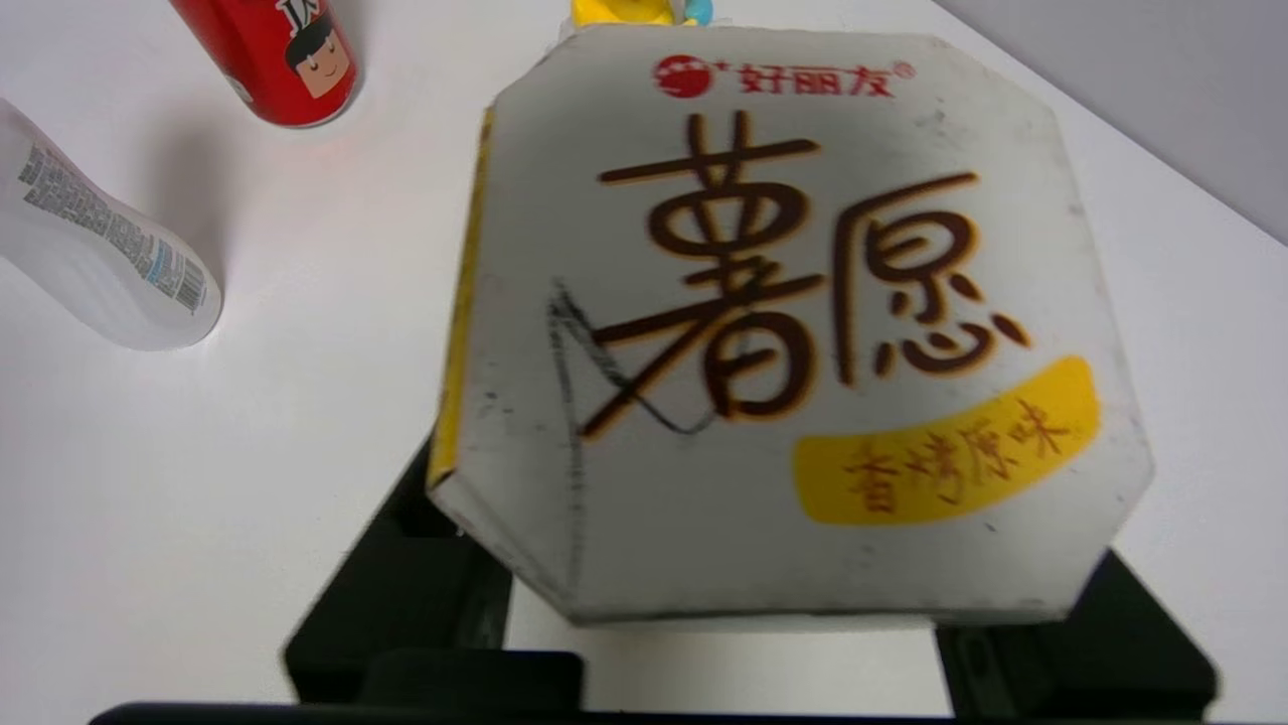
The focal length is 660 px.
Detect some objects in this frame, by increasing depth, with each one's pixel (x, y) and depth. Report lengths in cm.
- white plastic bottle: [127, 277]; 23.4 cm
- red soda can: [292, 62]; 29.1 cm

